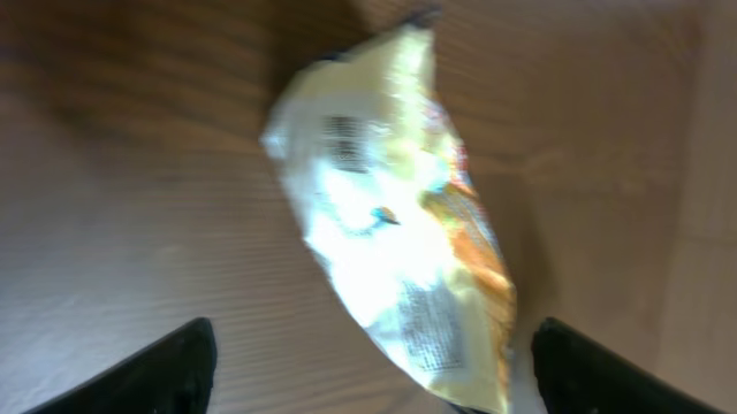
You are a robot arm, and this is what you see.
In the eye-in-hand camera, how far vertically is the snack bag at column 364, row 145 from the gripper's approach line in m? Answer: 0.024 m up.
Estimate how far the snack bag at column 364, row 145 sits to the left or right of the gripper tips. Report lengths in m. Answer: 0.002 m to the left.
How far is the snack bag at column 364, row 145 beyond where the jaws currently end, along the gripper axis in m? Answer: 0.091 m.
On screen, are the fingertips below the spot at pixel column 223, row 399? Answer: No.
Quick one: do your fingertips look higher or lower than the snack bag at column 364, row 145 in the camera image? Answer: Lower.
